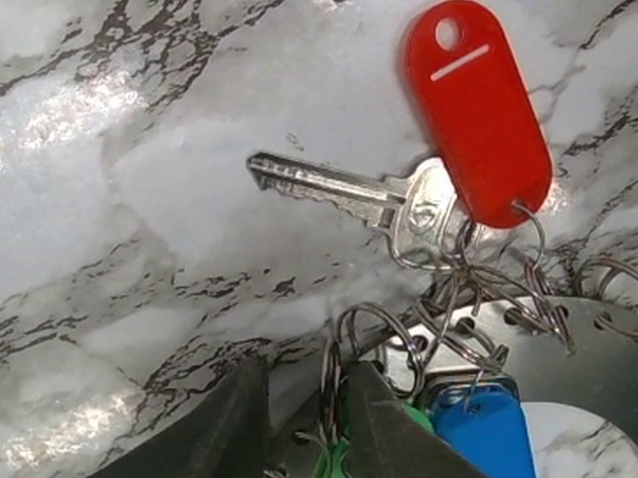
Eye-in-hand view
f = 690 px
<question>Which direction, right or left, would you tug the blue key @ (480, 426) to get it farther from the middle of the image?</question>
<answer>right</answer>
<question>Which vertical line of a 3x3 composition grid lies closer to the blue key @ (480, 426): right or left?</question>
<answer>right</answer>
